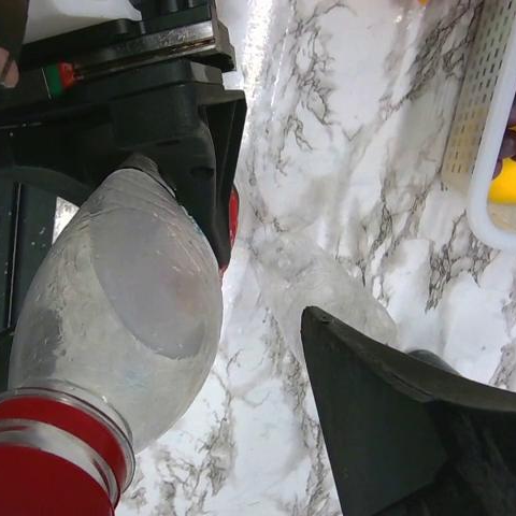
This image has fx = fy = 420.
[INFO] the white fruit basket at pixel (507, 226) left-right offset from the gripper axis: 23.8 cm to the right.
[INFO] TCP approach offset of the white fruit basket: 13.5 cm.
